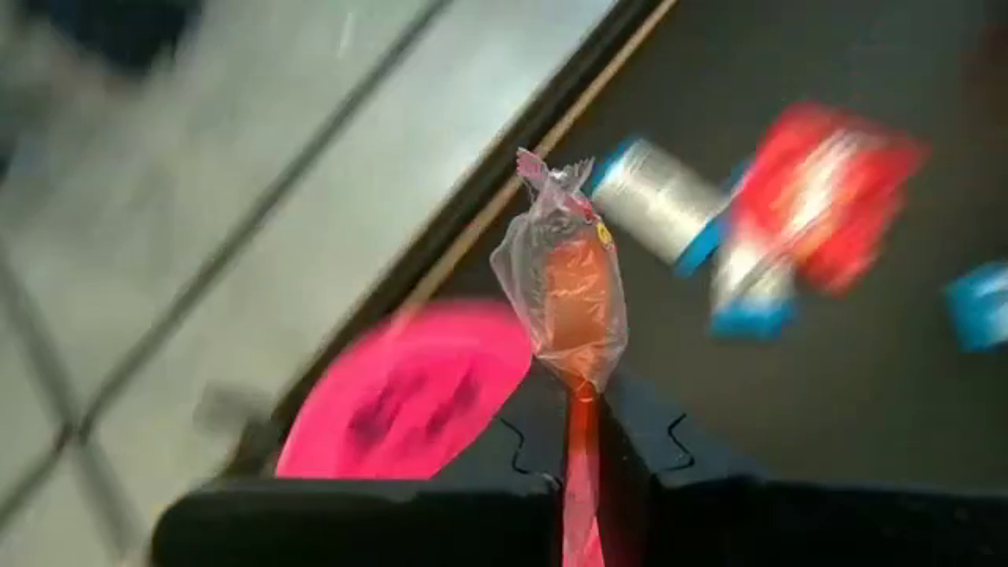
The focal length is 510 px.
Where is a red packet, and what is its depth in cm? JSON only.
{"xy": [835, 164], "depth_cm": 28.3}
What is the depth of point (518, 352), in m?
0.209
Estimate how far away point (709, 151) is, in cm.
32.4
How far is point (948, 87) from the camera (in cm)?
28.8
